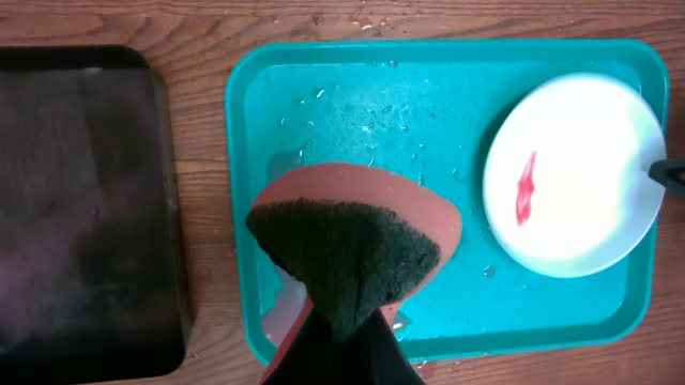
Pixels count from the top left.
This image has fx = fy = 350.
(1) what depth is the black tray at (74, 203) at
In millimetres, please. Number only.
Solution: 303
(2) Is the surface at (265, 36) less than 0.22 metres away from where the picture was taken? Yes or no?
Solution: No.
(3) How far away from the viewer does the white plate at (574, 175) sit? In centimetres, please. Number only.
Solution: 34.1
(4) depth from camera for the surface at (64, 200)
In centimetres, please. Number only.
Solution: 30.1
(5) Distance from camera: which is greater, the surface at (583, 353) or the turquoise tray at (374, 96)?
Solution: surface at (583, 353)
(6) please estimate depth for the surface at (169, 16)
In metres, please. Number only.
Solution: 0.294
